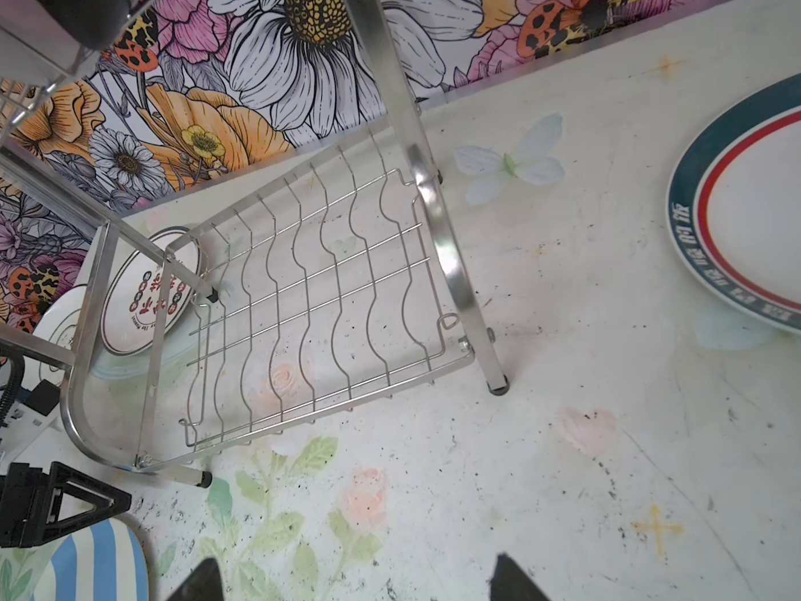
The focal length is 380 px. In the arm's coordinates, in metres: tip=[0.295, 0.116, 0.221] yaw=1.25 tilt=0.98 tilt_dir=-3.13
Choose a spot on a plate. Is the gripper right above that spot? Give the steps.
Plate: pixel (791, 193)
Spot straight below the gripper: (494, 559)
Offset right in the image ≈ 0.229 m
Offset up in the image ≈ 0.215 m
Image right, in the arm's axes = (cos(yaw), sin(yaw)) = (cos(1.25), sin(1.25)) = (0.315, 0.949)
Image up, in the arm's axes = (-sin(yaw), cos(yaw)) = (-0.949, 0.315)
Move = offset right × image right + offset up × image up = 0.229 × (0.315, 0.949) + 0.215 × (-0.949, 0.315) = (-0.132, 0.285) m
Target = tip + move = (0.295, 0.116) + (-0.132, 0.285) = (0.163, 0.401) m
Length of the move = √((-0.132)² + 0.285²) = 0.314 m
Lined up (within 0.02 m)? 0.314 ≥ 0.02, so no
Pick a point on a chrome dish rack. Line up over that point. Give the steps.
Chrome dish rack: pixel (329, 322)
Spot straight below the gripper: (494, 559)
Offset right in the image ≈ -0.135 m
Offset up in the image ≈ 0.205 m
Image right, in the arm's axes = (cos(yaw), sin(yaw)) = (cos(1.25), sin(1.25)) = (0.315, 0.949)
Image up, in the arm's axes = (-sin(yaw), cos(yaw)) = (-0.949, 0.315)
Move = offset right × image right + offset up × image up = -0.135 × (0.315, 0.949) + 0.205 × (-0.949, 0.315) = (-0.237, -0.064) m
Target = tip + move = (0.295, 0.116) + (-0.237, -0.064) = (0.058, 0.052) m
Length of the move = √((-0.237)² + (-0.064)²) = 0.245 m
Already lined up (within 0.02 m)? 0.245 ≥ 0.02, so no
